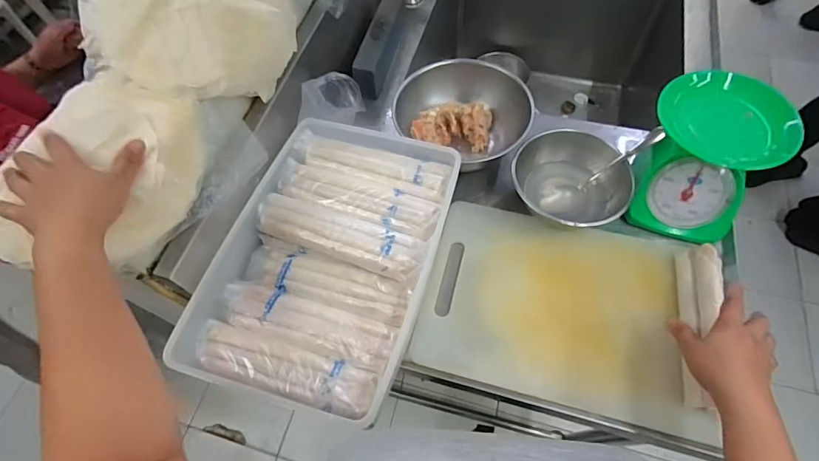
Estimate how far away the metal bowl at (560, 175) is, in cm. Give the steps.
Endpoints: (512, 178), (634, 178)
Real span ≈ 18.1 cm
Span in the image = 634 - 512 = 122 px
Focal length ≈ 430 px
Distance from the camera = focal length * real span / span in the image = 430 * 18.1 / 122 = 63.8 cm
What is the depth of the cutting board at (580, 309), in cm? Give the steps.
Endpoints: (406, 351), (720, 430)
Real span ≈ 45.2 cm
Span in the image = sqrt((720 - 406)^2 + (430 - 351)^2) = 324 px
Distance from the camera = focal length * real span / span in the image = 430 * 45.2 / 324 = 60.0 cm
